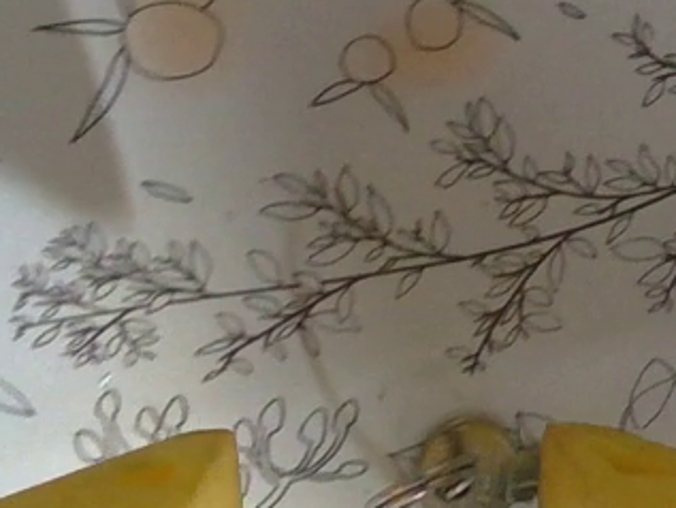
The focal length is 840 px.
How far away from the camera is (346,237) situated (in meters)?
0.103

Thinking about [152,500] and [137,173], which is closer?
[152,500]

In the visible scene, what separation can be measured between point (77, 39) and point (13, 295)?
31 millimetres

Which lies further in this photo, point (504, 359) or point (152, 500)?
point (504, 359)

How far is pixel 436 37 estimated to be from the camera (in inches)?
3.81

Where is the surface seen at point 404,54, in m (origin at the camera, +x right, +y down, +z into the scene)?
(0.008, -0.024, 0.097)

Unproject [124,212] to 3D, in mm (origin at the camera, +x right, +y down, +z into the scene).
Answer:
(-25, -5, 100)

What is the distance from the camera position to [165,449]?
0.088m

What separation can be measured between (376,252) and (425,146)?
1.5cm

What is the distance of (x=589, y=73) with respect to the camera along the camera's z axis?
0.100 metres

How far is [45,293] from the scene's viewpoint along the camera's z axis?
0.102m

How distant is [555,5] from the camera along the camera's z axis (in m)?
0.097

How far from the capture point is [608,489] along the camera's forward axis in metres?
0.076

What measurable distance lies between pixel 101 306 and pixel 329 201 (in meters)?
0.030

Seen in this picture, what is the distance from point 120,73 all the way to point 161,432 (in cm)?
4.5

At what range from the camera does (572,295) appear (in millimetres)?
109

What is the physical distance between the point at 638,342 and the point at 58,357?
7.4 cm

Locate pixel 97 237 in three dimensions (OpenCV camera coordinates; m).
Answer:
(-0.028, -0.002, 0.101)

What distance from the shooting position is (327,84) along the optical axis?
9.7 cm
